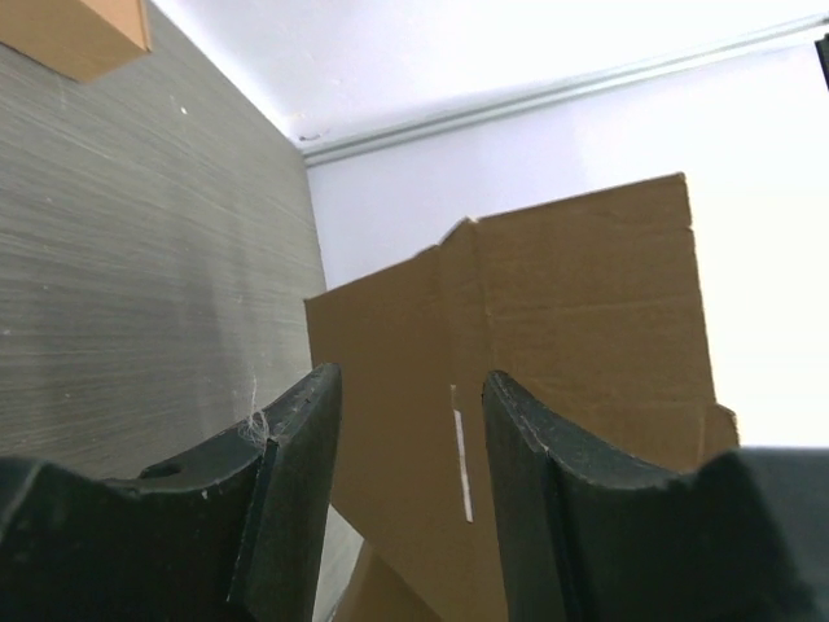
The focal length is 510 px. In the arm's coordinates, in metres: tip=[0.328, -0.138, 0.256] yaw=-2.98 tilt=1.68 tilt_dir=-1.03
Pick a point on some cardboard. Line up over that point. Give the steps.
Cardboard: pixel (545, 314)
Spot straight below the gripper: left of the image
Offset right in the image: about 0.013 m
Offset up in the image: about 0.034 m
Image right, in the arm's axes = (cos(yaw), sin(yaw)) = (cos(-2.98), sin(-2.98)) = (-0.987, -0.161)
Image up, in the arm's axes = (-sin(yaw), cos(yaw)) = (0.161, -0.987)
Move = offset right * image right + offset up * image up = 0.013 * (-0.987, -0.161) + 0.034 * (0.161, -0.987) = (-0.007, -0.036) m
New position = tip + move = (0.328, -0.138) + (-0.007, -0.036) = (0.321, -0.174) m
Distance to move = sqrt((-0.007)^2 + (-0.036)^2) = 0.037 m
Lined up before moving (within 0.02 m)? 0.037 >= 0.02, so no
